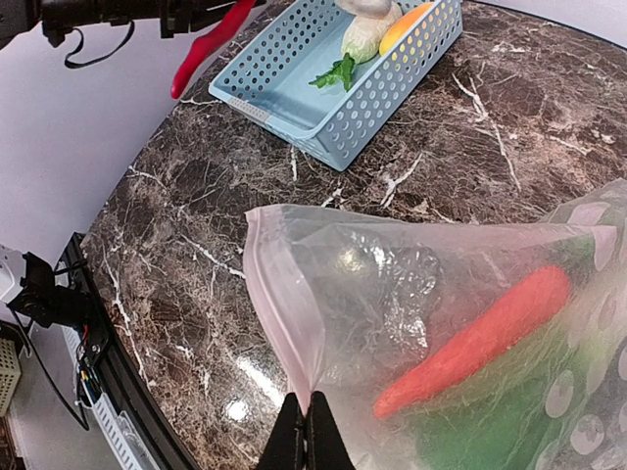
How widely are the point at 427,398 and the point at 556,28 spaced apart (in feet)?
1.537

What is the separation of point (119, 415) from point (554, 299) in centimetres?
51.7

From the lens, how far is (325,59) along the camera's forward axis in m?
0.436

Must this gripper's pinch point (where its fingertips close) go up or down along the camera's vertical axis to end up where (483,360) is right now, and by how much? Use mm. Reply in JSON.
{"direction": "down", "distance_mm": 37}

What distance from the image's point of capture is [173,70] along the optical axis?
57.1cm

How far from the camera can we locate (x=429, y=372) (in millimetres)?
210

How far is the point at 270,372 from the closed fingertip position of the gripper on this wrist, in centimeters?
23.0

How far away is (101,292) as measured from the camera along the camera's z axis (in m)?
0.478

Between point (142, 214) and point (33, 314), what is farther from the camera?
point (142, 214)

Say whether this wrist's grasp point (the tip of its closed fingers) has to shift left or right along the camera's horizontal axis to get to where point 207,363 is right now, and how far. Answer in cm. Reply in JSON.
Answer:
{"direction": "left", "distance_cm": 10.7}

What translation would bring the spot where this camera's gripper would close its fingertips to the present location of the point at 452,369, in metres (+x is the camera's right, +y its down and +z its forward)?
(0.103, 0.042, 0.113)

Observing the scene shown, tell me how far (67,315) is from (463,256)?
53.0cm

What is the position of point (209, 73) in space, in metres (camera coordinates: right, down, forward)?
(-0.183, -0.311, 0.576)

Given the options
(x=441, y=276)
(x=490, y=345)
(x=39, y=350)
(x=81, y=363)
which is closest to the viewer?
(x=490, y=345)

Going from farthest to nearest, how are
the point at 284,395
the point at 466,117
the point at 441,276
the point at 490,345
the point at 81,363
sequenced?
the point at 81,363 → the point at 466,117 → the point at 284,395 → the point at 441,276 → the point at 490,345

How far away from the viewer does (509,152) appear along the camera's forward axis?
0.280m

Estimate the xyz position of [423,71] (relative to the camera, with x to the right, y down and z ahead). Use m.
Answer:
(0.140, -0.192, 0.345)

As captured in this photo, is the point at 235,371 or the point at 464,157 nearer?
the point at 464,157

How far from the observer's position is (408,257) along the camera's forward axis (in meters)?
0.243

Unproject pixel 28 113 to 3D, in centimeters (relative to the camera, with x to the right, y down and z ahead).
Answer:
(-48.3, -21.5, 42.2)

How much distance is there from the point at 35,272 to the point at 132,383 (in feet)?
0.687

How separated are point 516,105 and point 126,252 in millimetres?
567

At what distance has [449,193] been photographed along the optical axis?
0.295m

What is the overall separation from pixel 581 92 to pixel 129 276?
2.103 ft

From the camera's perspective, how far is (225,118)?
488 millimetres

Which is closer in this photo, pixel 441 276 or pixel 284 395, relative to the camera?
pixel 441 276

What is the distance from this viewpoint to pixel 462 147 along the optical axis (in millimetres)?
305
